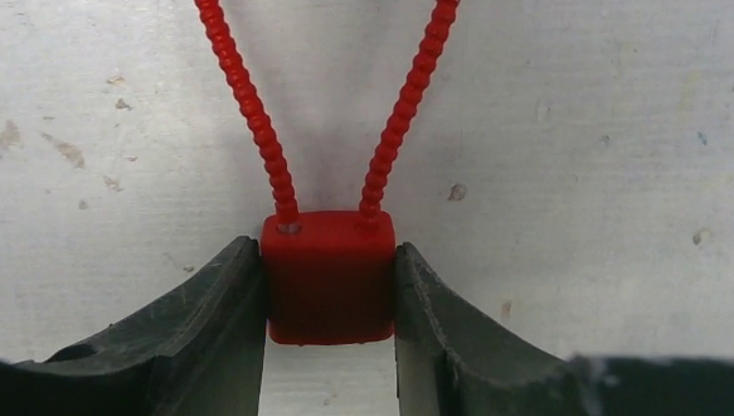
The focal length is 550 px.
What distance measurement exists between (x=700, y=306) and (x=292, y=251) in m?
0.134

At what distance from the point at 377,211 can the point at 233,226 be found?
0.148 ft

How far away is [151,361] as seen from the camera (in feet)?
0.220

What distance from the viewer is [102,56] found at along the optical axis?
0.135m

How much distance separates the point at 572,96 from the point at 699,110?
0.037 meters

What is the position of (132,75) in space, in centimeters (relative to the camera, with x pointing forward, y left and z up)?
(13.8, 6.1, 3.4)

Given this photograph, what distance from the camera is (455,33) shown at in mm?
140

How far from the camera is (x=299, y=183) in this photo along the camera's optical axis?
0.499 feet

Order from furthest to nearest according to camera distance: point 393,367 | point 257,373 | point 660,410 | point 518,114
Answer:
point 393,367, point 518,114, point 257,373, point 660,410

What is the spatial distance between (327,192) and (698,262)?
0.117 m

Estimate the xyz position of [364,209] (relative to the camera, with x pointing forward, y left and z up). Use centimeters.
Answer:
(13.6, 0.1, 0.0)

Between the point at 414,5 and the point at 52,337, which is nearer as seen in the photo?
the point at 414,5

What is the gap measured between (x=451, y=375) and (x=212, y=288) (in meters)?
0.057

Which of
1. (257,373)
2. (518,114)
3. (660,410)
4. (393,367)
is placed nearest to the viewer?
(660,410)

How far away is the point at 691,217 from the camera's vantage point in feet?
0.543

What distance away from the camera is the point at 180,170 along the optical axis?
0.486 feet

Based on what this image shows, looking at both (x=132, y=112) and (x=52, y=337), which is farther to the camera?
(x=52, y=337)

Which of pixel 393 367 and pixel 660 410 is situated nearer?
pixel 660 410

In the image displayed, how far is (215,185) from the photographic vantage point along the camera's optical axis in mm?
151

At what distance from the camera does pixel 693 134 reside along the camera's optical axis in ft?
0.511

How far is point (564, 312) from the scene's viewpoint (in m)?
0.175

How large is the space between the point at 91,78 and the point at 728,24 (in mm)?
168

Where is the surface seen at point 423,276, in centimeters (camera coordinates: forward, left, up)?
(11.3, -1.1, -1.4)
